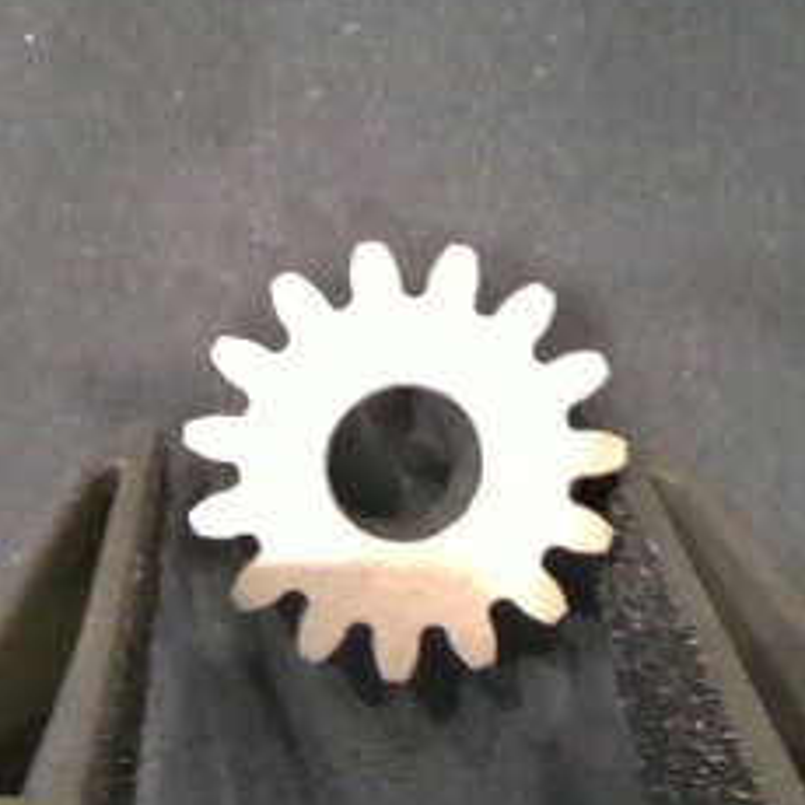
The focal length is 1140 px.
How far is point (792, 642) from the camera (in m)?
0.092
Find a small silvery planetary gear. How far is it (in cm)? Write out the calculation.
Pixel: (390, 579)
Edge pixels: (226, 340), (544, 551)
Span in pixels = √((544 - 226)² + (551 - 340)²) = 382 px
Real span ≈ 3.6 cm
Distance = focal length × real span / span in pixels = 1140 × 3.6 / 382 = 10.7 cm
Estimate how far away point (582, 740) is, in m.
0.139
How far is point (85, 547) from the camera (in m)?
0.105
